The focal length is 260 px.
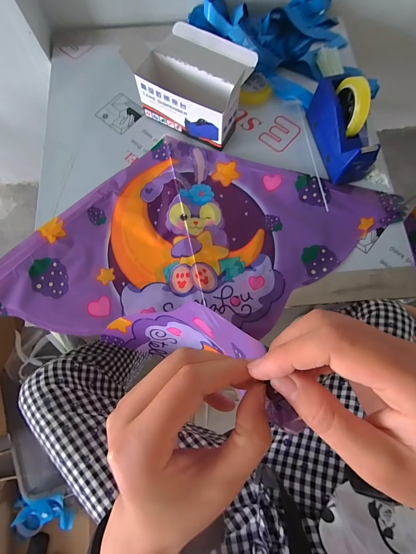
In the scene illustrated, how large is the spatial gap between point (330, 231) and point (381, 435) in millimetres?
504

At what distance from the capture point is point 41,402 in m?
0.427

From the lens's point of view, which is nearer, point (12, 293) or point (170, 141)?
point (12, 293)

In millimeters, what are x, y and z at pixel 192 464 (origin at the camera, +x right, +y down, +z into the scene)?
(-8, 95, 134)

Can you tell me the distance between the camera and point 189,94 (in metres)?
0.562

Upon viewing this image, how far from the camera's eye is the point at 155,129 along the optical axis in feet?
2.077

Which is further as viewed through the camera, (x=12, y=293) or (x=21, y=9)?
(x=21, y=9)

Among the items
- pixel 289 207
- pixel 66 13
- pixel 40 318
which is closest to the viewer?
pixel 40 318

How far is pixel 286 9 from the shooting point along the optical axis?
68.6cm

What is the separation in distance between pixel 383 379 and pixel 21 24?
958 mm

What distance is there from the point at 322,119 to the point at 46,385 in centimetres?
75.8

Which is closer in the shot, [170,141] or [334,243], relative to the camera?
[334,243]

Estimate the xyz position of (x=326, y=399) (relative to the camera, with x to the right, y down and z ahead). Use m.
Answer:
(0.058, 0.061, 0.129)

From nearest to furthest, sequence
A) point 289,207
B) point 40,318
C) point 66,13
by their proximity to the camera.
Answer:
point 40,318 < point 289,207 < point 66,13

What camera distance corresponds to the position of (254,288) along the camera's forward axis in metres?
0.527

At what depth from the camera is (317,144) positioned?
608 millimetres

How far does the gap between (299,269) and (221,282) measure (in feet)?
0.538

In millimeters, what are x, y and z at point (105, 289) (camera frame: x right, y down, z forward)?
(-208, 25, 533)

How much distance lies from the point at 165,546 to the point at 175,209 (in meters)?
0.515

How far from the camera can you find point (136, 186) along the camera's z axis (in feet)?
1.922

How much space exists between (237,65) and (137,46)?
0.211 metres

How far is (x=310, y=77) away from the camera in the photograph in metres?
0.667

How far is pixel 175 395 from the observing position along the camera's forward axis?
12.9cm
